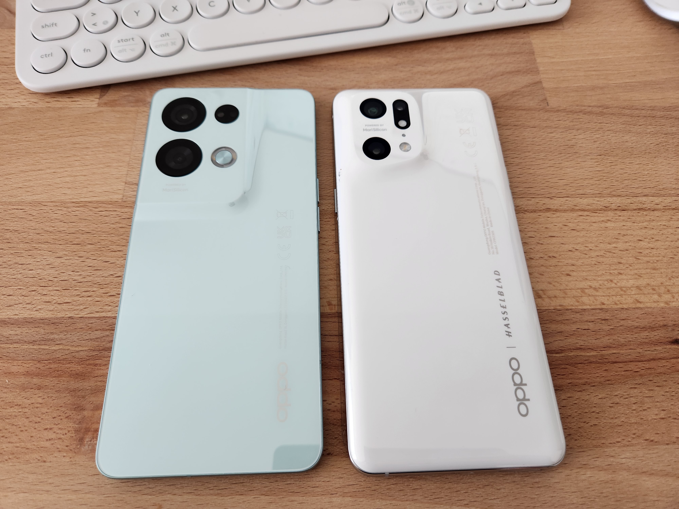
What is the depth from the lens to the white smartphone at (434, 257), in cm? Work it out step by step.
Edges: (439, 90), (458, 468)
Real span across the line of sight: about 15.2 cm
Span in pixels = sqrt((458 - 439)^2 + (468 - 90)^2) = 378 px
Focal length: about 450 px
Depth = focal length * real span / span in pixels = 450 * 15.2 / 378 = 18.1 cm
